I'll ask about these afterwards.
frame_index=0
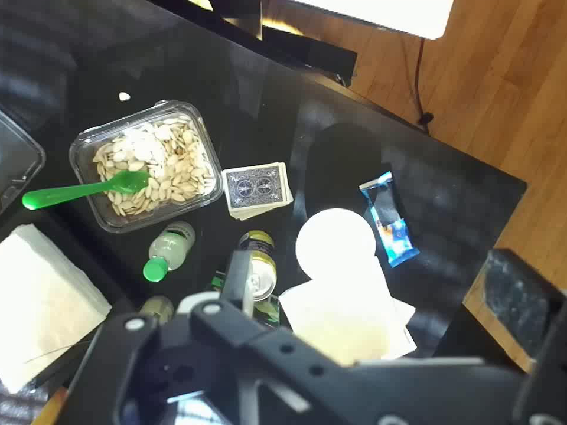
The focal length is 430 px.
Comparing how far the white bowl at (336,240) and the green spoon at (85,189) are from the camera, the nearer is the green spoon.
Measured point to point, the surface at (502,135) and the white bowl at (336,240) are 112.2cm apart.
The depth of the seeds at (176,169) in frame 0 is 60.0cm.
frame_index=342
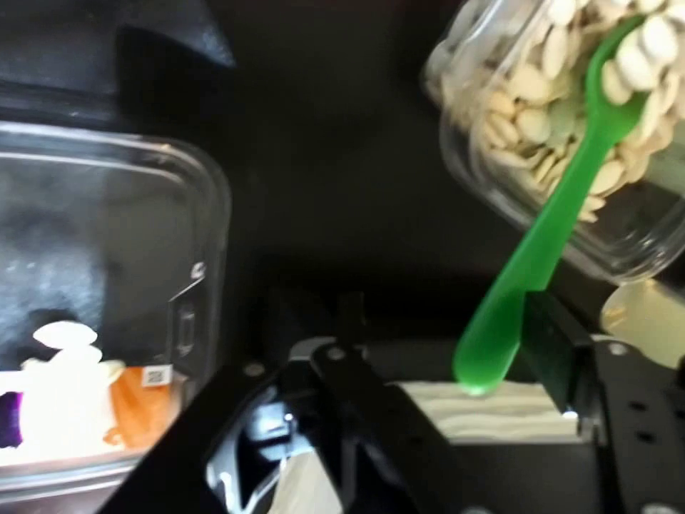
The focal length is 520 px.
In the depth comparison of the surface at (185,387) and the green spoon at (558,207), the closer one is the green spoon at (558,207).
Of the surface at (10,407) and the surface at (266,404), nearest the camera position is the surface at (266,404).
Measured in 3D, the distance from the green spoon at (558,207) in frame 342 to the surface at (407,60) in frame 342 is 8.9cm.
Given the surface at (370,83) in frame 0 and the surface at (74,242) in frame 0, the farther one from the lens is the surface at (370,83) in frame 0.
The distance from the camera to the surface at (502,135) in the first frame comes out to 146.8cm.
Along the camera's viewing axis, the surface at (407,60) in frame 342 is 21.1cm out.
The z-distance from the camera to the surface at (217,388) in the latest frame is 10.9cm.
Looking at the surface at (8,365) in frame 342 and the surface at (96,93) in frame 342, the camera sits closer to the surface at (96,93) in frame 342.
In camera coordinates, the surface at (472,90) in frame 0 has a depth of 142.5cm.
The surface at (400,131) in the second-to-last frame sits 65.2cm from the camera.
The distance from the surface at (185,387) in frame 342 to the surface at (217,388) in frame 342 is 15.6cm.
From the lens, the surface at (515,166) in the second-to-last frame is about 149.8cm away.
